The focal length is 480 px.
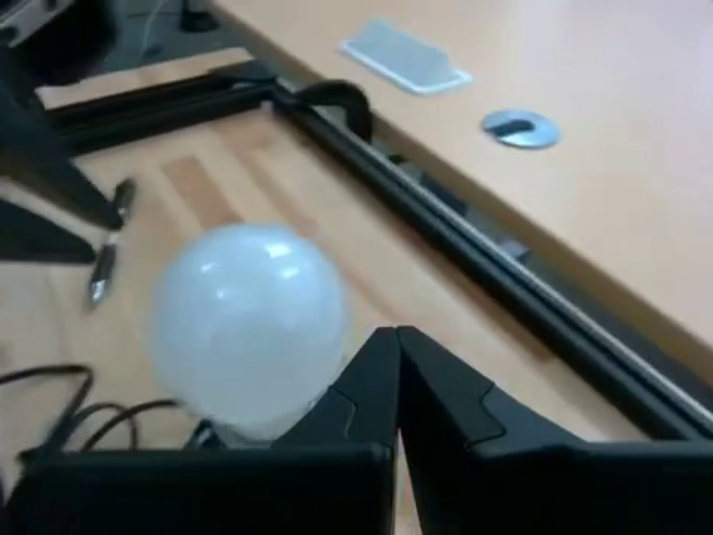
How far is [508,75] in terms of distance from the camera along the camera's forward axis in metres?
0.57

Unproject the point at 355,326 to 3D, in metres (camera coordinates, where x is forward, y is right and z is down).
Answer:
(0.304, 0.000, 0.037)

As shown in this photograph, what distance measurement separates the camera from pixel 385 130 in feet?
1.60

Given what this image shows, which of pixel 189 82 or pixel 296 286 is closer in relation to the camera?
pixel 296 286

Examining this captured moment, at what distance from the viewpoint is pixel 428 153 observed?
1.465 ft

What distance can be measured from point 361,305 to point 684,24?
0.75 meters

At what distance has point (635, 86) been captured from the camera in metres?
0.55

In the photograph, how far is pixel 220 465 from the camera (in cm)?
3.4

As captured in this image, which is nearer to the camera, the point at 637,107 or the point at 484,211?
the point at 484,211

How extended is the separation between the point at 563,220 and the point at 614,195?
6.4 centimetres

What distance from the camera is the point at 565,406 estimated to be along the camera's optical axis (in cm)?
26.1

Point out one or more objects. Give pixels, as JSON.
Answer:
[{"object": "glass", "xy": [250, 327]}]

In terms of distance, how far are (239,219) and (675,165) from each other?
0.39 meters

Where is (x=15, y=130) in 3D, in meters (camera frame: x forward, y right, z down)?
(0.136, -0.096, -0.039)

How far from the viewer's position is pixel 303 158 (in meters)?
0.45

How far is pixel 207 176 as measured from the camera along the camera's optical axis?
0.43m

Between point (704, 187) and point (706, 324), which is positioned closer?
point (706, 324)

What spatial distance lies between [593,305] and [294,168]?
268 mm
